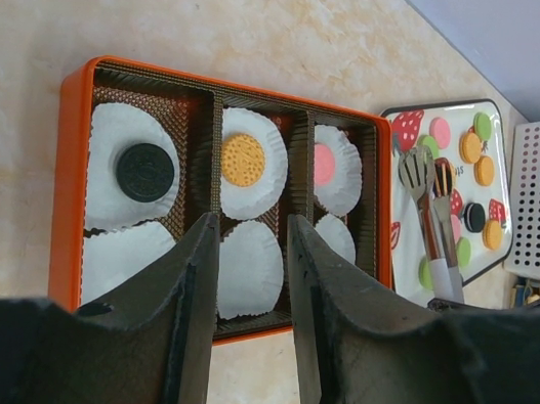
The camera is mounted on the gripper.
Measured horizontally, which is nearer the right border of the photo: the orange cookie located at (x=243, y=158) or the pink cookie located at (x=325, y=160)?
the pink cookie
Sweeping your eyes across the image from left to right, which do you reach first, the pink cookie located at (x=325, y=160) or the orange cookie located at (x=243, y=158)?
the orange cookie
